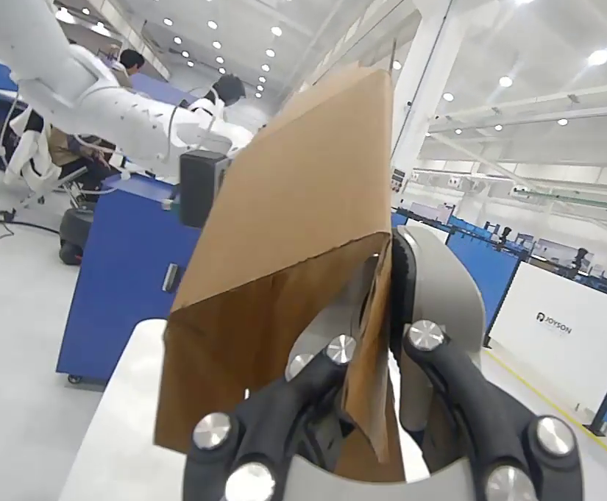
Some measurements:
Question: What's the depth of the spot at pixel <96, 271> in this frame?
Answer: It's 143.8 centimeters away.

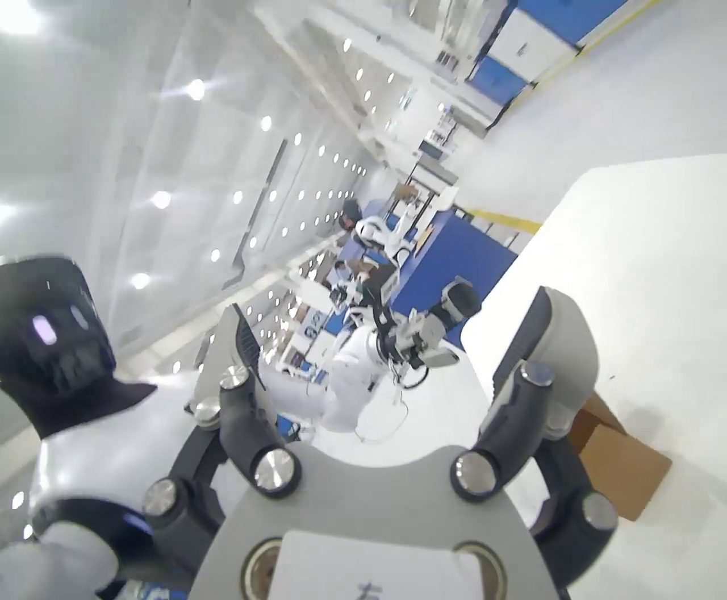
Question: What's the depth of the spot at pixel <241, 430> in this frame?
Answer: It's 6.4 centimeters away.

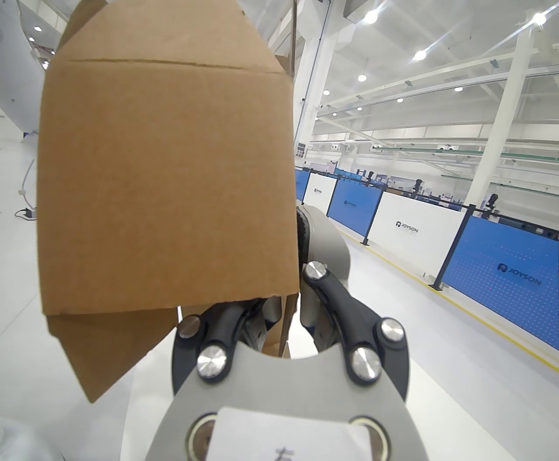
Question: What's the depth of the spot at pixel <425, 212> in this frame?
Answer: It's 320.8 centimeters away.

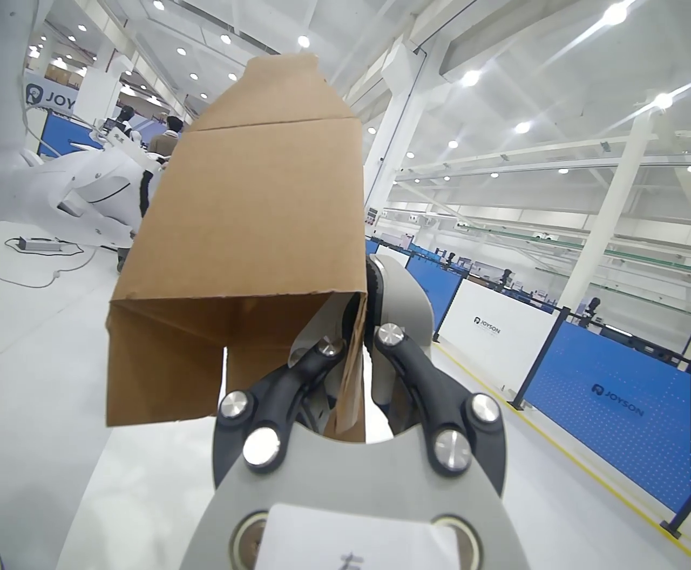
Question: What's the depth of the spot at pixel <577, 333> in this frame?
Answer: It's 261.0 centimeters away.

